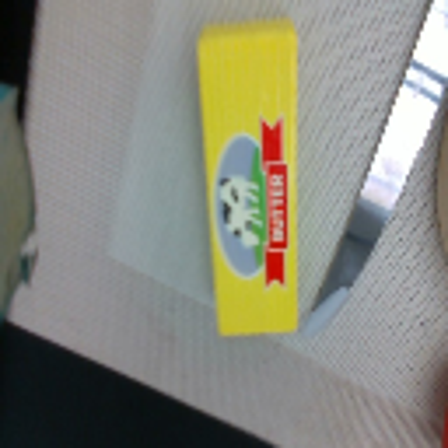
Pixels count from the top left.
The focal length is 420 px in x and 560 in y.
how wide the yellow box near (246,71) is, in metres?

I'd put it at 0.035 m.

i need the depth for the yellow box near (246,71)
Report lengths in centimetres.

Roughly 15.9 cm.

